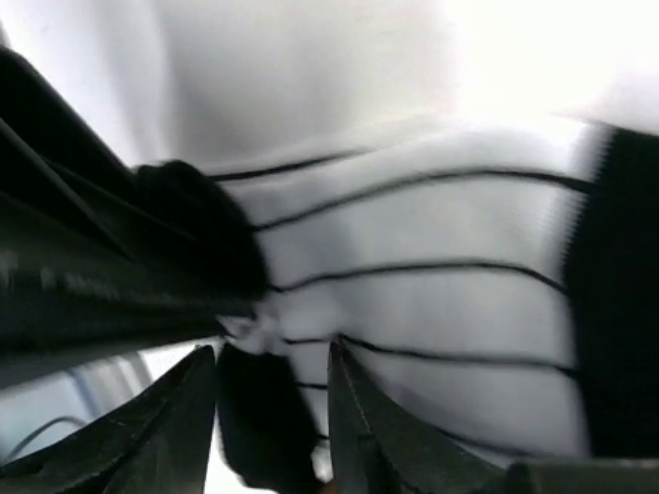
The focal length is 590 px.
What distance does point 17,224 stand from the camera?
0.103 meters

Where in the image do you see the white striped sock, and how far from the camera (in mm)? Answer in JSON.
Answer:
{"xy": [426, 306], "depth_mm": 129}

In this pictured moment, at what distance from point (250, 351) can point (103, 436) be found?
0.232 ft

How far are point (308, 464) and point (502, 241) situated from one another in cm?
8.7

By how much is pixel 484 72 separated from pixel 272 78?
5.0 cm

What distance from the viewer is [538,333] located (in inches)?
4.45

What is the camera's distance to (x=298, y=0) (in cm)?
12.2

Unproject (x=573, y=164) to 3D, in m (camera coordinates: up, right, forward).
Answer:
(0.013, 0.040, 0.100)

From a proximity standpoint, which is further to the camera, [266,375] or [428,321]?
[266,375]

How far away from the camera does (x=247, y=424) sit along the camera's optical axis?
6.15 inches

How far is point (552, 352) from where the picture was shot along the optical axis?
0.112 meters

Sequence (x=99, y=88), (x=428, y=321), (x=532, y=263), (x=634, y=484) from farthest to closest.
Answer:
(x=99, y=88) > (x=428, y=321) > (x=532, y=263) > (x=634, y=484)

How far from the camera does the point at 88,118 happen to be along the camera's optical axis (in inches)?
7.56

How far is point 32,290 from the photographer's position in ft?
0.291

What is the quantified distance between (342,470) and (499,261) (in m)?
0.050

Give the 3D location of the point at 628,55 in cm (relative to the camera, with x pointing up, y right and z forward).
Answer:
(2.8, 4.3, 8.9)

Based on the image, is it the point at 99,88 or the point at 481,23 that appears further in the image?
the point at 99,88

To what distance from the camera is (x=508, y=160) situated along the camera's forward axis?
106 millimetres
